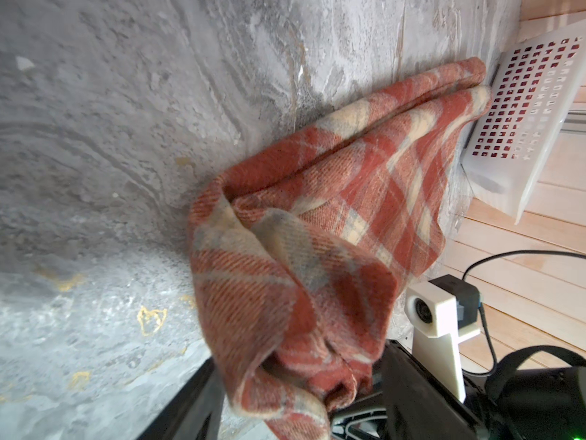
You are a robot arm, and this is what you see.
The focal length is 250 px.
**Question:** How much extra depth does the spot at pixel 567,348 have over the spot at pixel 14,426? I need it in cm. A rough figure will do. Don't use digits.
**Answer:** Forty-one centimetres.

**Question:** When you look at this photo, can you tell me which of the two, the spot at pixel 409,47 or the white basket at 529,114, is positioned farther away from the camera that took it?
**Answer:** The white basket at 529,114.

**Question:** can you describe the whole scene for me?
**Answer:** a crumpled red and cream plaid cloth is lying on a scuffed grey surface, with dark gripper fingers at one end of it. off to the side there's a white container with holes, some light wooden planks, and a small white and black camera-like device with a black cable nearby.

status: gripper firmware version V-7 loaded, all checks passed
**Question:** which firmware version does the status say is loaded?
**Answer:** the status says firmware version V-7 is loaded.

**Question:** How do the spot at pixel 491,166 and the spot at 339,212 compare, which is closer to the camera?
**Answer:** The spot at 339,212.

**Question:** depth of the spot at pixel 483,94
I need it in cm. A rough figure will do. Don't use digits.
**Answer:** Twenty-six centimetres.

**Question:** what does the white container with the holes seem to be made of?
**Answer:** white plastic

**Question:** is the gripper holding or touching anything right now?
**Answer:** it looks like it's got hold of one end of the plaid cloth.

